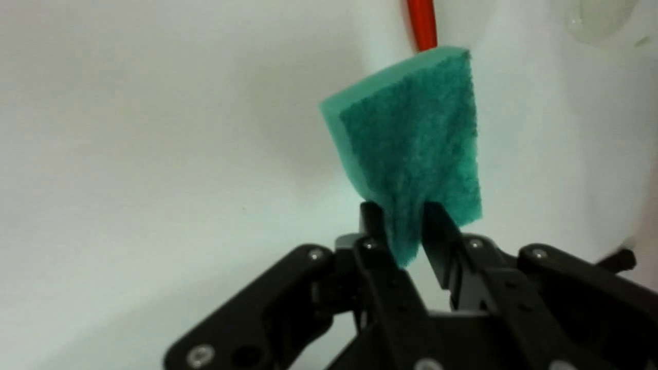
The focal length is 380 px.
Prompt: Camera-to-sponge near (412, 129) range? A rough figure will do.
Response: Roughly 15 cm

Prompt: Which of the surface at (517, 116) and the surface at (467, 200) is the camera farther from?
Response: The surface at (517, 116)

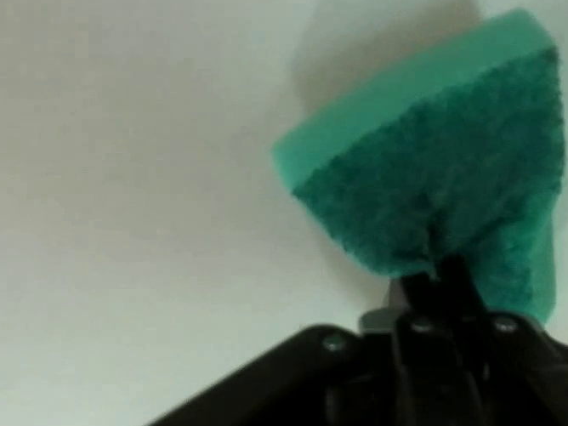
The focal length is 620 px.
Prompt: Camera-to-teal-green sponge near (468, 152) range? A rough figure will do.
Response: Roughly 14 cm

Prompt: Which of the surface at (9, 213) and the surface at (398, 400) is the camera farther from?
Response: The surface at (9, 213)

